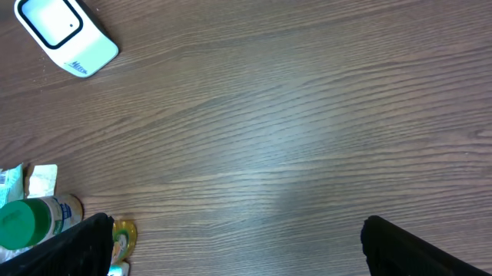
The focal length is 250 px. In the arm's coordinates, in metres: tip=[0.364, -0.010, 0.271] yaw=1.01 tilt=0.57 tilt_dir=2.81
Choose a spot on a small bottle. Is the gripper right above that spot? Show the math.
Small bottle: at (36, 218)
Spot straight below the gripper: (272, 183)
Error right in the image ≈ -0.318 m
Error up in the image ≈ -0.049 m
Image right, in the arm's axes = (cos(yaw), sin(yaw)) = (cos(1.01), sin(1.01)) = (0.532, 0.847)
Image up, in the arm's axes = (-sin(yaw), cos(yaw)) = (-0.847, 0.532)
Move = error right × image right + error up × image up = -0.318 × (0.532, 0.847) + (-0.049) × (-0.847, 0.532) = (-0.128, -0.295) m
Target = tip + move = (0.364, -0.010) + (-0.128, -0.295) = (0.236, -0.305) m
Length of the move = √((-0.128)² + (-0.295)²) = 0.322 m
Lined up (within 0.02 m)? 0.322 ≥ 0.02, so no
